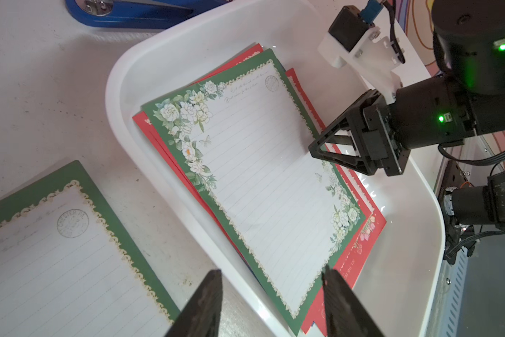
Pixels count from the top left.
To be level with the stationery paper at (235, 128), the gripper must still advance 0.186 m.
Measured sideways from the fingers, the position of the stationery paper at (235, 128) is 0.040 m to the left.
